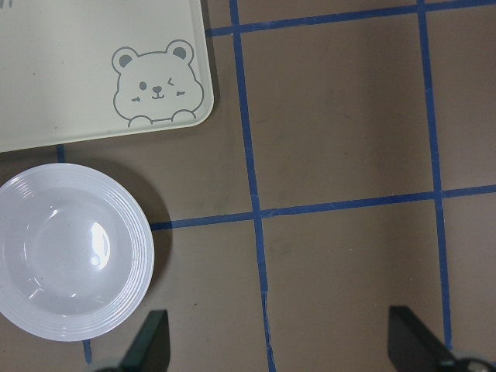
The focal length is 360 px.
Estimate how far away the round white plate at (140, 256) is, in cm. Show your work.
Actual span ≈ 22.4 cm
Edge pixels: (77, 165), (77, 340)
Apparent span = 340 − 165 = 175 px
Depth = focal length × actual span ÷ apparent span = 360 × 22.4 ÷ 175 = 46.1 cm
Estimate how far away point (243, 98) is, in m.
0.464
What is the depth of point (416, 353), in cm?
12.1
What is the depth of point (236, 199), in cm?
47.4
